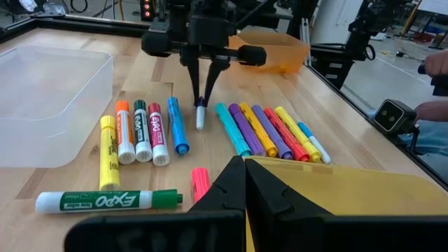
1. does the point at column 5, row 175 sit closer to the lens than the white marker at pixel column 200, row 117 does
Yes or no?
yes
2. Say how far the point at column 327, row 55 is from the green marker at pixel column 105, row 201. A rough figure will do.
The distance separating the point at column 327, row 55 and the green marker at pixel column 105, row 201 is roughly 32 inches.
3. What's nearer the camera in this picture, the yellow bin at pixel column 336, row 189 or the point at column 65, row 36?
Measured from the camera, the closer of the yellow bin at pixel column 336, row 189 and the point at column 65, row 36 is the yellow bin at pixel column 336, row 189.
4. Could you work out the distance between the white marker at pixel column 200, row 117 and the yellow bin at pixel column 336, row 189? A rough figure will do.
The white marker at pixel column 200, row 117 and the yellow bin at pixel column 336, row 189 are 8 inches apart.
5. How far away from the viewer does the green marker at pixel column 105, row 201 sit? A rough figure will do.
The estimated depth of the green marker at pixel column 105, row 201 from the camera is 8 inches.
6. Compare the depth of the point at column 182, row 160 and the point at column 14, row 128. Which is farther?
Comparing how far the point at column 182, row 160 and the point at column 14, row 128 are from the camera, the farther is the point at column 182, row 160.
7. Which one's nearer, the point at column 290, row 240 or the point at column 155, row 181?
Out of the point at column 290, row 240 and the point at column 155, row 181, closest to the camera is the point at column 290, row 240.
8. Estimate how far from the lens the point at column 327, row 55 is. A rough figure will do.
The camera is separated from the point at column 327, row 55 by 31 inches.
